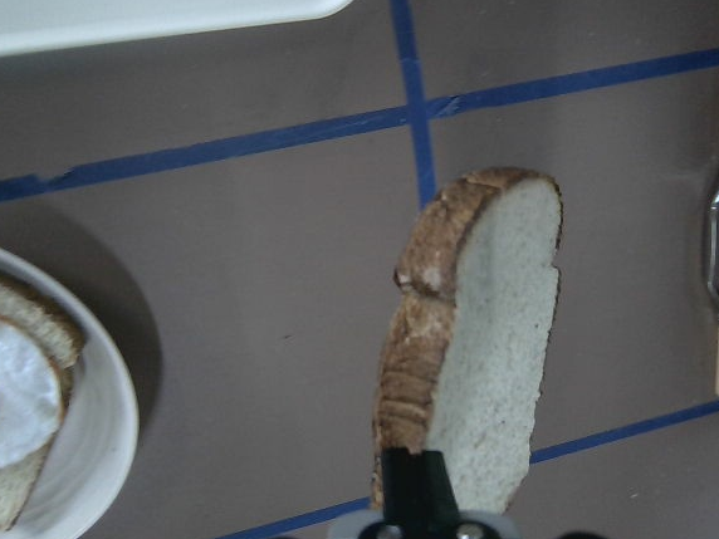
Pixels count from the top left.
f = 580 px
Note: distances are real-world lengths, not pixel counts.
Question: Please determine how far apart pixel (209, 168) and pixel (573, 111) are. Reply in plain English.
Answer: 19.8 cm

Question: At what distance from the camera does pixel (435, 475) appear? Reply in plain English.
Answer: The camera is 14.0 cm from pixel (435, 475).

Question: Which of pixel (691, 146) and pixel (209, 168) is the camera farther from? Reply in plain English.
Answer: Pixel (691, 146) sits farther back.

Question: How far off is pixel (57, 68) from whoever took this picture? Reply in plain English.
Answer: About 26.8 cm.

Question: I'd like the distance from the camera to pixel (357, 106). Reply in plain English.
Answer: Close to 29.8 cm.

